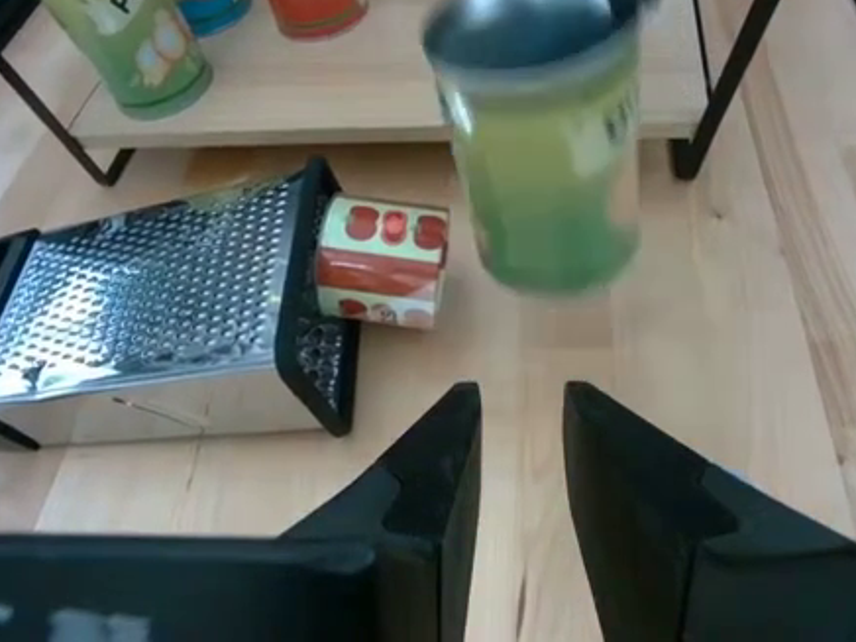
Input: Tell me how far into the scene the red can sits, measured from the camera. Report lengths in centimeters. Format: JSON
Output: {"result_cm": 29.6}
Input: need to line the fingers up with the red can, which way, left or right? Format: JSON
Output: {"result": "left"}
